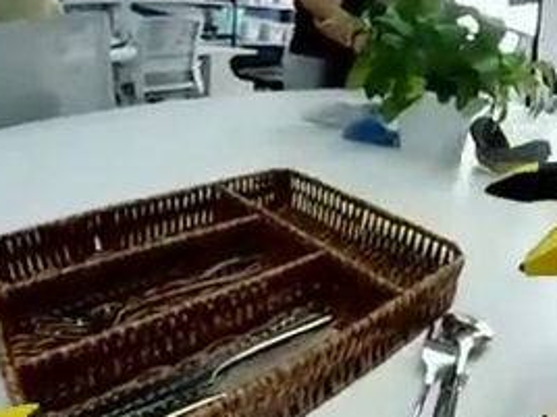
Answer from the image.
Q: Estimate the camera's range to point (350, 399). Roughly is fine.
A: 267 millimeters
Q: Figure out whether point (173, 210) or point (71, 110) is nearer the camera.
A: point (173, 210)
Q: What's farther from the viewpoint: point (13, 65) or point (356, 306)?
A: point (13, 65)
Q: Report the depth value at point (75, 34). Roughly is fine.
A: 1057 millimeters
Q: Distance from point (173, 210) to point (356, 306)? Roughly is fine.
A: 209 millimeters
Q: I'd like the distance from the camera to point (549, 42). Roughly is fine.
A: 3990 millimeters
